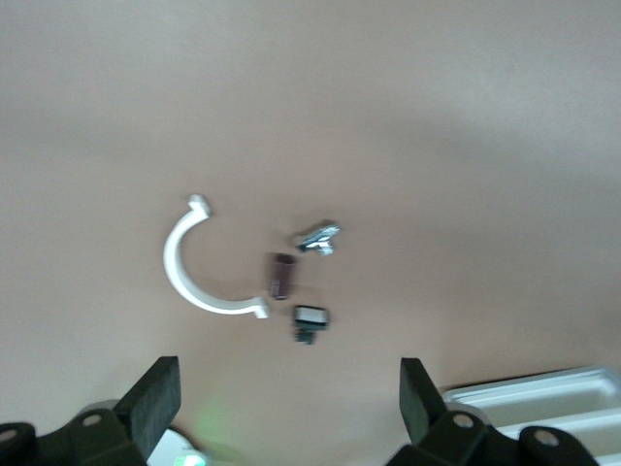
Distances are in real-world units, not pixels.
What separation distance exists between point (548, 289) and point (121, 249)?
63.4 cm

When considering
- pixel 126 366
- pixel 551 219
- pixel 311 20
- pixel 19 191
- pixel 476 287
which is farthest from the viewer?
pixel 126 366

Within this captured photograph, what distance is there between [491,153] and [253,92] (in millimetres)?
308

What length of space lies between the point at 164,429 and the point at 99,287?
1.583ft

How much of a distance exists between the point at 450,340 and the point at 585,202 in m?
0.280

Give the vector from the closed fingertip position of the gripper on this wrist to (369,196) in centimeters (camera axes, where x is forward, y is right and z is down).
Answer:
(33.5, 8.4, -11.6)

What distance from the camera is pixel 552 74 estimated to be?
17.44 inches

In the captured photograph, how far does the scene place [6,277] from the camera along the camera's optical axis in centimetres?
53.1

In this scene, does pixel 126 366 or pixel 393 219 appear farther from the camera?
pixel 126 366

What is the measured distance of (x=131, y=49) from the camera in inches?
16.41

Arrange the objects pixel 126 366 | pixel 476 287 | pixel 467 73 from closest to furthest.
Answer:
pixel 467 73
pixel 476 287
pixel 126 366

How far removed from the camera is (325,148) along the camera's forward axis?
470 mm

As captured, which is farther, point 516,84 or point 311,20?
point 516,84

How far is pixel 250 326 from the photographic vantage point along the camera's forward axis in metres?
0.581

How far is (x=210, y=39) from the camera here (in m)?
0.416

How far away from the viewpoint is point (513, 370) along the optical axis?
64.2cm

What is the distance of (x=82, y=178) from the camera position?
1.561 ft

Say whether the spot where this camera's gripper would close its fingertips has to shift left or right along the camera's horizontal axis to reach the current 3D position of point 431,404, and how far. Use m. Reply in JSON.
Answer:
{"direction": "right", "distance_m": 0.047}

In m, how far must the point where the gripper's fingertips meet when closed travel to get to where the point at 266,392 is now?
0.521

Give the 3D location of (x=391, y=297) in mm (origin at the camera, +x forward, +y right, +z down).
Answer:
(568, 118, 91)

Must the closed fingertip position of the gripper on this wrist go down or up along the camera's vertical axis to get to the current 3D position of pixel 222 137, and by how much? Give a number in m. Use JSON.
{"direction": "up", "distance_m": 0.185}

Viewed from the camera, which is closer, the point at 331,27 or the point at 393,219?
the point at 331,27

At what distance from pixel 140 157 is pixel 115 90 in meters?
0.080

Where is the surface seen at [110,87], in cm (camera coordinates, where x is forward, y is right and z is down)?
(43.3, -23.6, -17.3)

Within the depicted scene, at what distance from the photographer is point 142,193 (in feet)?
1.598

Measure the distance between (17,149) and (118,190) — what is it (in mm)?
124

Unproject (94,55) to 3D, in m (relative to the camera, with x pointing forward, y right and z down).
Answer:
(0.418, -0.246, -0.204)
